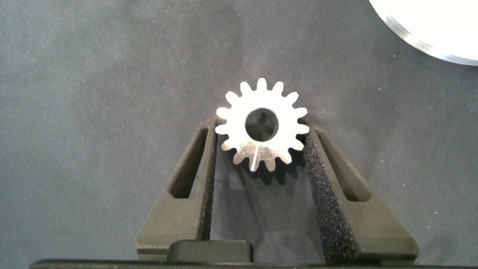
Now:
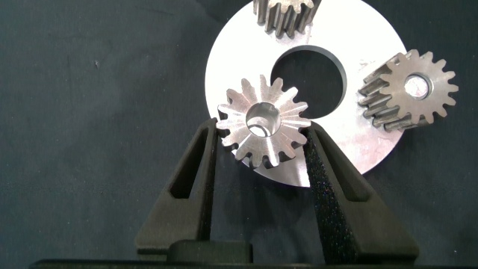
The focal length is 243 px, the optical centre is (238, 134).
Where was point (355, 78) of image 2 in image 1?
out of view
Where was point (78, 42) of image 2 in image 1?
out of view
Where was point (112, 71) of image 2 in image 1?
out of view
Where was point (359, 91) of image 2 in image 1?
out of view
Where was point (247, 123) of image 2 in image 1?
moved
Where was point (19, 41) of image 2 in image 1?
out of view
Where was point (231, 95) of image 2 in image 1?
moved
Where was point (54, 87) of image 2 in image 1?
out of view
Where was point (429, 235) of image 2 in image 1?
out of view
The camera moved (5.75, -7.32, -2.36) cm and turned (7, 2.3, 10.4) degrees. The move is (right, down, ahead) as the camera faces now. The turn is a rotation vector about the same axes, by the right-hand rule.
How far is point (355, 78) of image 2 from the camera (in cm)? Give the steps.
In image 1: out of view, so can't triangulate
Estimated depth: about 16.3 cm
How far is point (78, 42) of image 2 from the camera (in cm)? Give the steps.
In image 1: out of view, so can't triangulate
Estimated depth: about 17.6 cm
